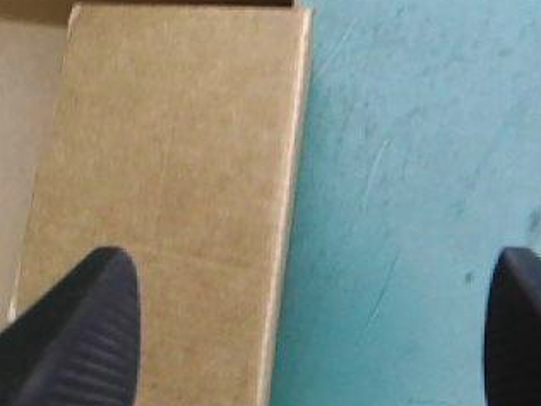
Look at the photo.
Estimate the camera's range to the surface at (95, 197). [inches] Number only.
10.5
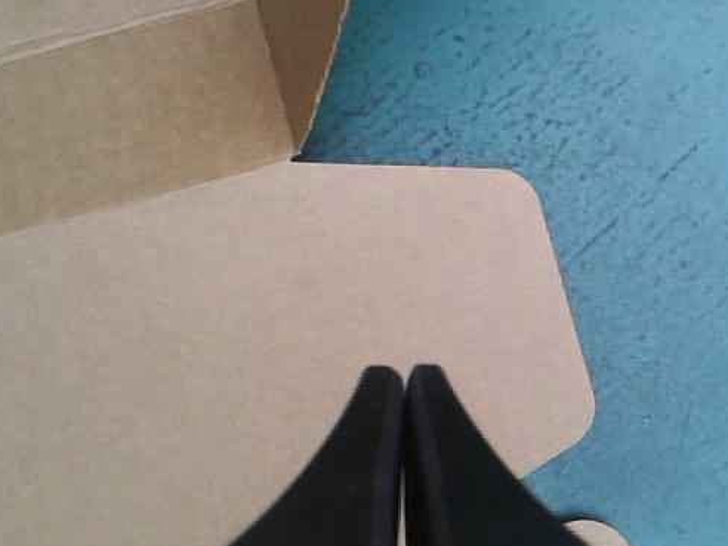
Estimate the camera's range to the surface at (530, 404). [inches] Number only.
12.8
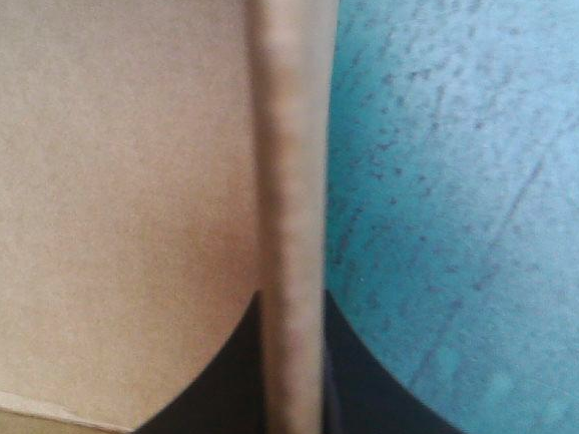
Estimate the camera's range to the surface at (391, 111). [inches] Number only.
7.6
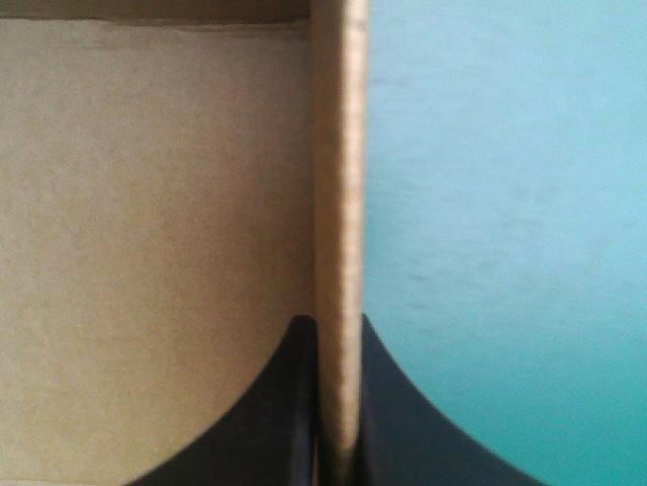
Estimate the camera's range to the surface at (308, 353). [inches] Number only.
3.8
